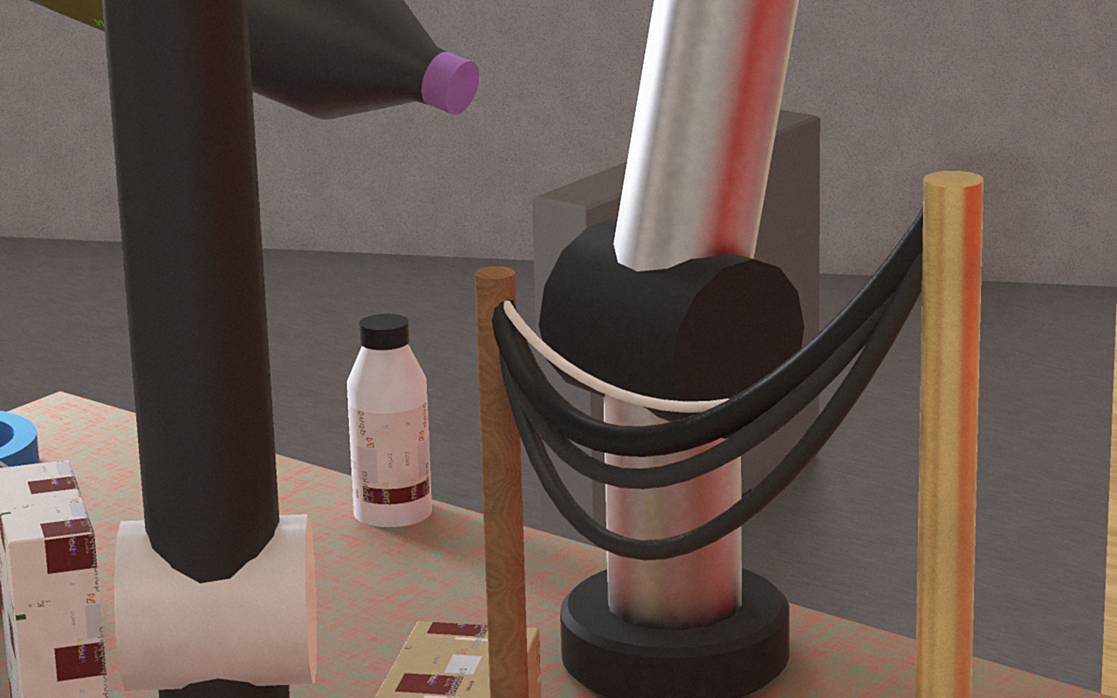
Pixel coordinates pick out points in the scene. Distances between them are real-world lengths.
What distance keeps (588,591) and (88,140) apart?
3.893 meters

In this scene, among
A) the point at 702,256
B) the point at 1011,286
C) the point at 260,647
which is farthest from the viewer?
the point at 1011,286

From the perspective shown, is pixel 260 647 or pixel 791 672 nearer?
pixel 260 647

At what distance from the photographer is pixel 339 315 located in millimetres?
5021

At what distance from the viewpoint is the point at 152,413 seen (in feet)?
4.357

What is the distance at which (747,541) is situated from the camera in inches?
160.28

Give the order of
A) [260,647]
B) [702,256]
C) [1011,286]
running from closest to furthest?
1. [260,647]
2. [702,256]
3. [1011,286]

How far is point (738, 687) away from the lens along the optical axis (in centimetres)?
157.7

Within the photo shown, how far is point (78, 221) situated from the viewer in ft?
17.888

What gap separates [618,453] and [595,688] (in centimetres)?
41.1

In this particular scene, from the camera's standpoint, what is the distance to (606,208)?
383.6cm

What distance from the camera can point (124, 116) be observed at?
128.1 centimetres

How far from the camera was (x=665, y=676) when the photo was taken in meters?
1.566

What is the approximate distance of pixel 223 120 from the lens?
1.279 metres

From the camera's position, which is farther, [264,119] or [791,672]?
[264,119]

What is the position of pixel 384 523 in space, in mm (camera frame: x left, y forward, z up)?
(107, 1816, -107)

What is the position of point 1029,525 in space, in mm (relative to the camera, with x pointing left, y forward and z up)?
(-650, 4098, -244)

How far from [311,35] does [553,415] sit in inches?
16.08

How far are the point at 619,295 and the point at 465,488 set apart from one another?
9.061ft

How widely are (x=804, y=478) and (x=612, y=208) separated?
0.637m

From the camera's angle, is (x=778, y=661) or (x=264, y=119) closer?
(x=778, y=661)

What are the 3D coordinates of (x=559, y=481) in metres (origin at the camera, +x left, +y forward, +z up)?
(-0.001, 1.255, -0.056)

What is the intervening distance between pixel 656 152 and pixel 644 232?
1.65 inches
